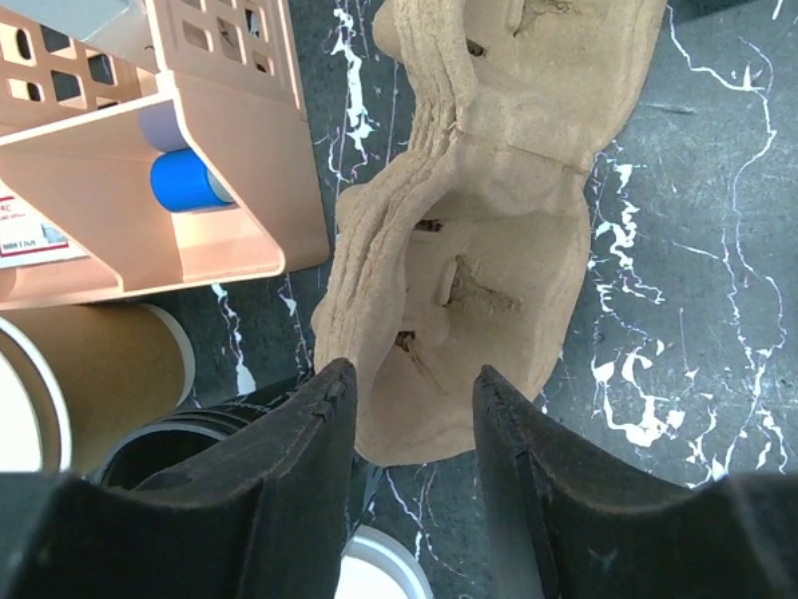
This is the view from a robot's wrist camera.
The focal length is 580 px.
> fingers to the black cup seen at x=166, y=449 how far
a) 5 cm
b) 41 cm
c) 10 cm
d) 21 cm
c) 10 cm
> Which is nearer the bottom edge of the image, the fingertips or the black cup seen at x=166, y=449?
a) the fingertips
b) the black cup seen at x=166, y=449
b) the black cup seen at x=166, y=449
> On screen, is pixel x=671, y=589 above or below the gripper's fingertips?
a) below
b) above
a) below
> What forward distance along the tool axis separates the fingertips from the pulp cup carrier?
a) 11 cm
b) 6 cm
b) 6 cm
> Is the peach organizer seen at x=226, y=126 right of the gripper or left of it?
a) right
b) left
b) left
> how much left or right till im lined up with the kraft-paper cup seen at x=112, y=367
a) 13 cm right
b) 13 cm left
b) 13 cm left
